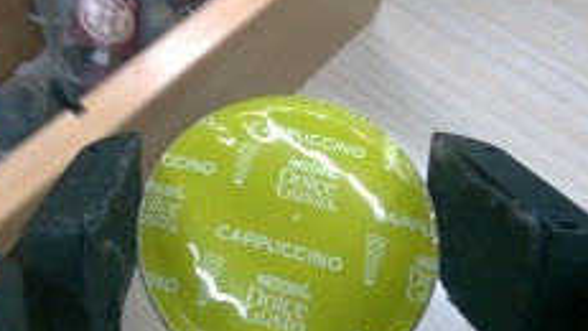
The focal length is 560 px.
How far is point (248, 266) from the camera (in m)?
0.08
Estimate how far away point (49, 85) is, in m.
0.18
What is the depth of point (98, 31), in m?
0.15
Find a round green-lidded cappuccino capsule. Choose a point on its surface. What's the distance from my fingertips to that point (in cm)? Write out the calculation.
Where the fingertips would meet: at (279, 166), depth ≈ 11.2 cm
Round green-lidded cappuccino capsule: at (291, 243), depth ≈ 8.1 cm
Ahead = object depth - fingertip depth = 8.1 - 11.2 = -3.1 cm
Right of the fingertips ≈ -0.1 cm
Down from the fingertips ≈ 0.9 cm
Distance = √(ahead² + right² + down²) = √((-3.1)² + (-0.1)² + 0.9²) = 3.2 cm
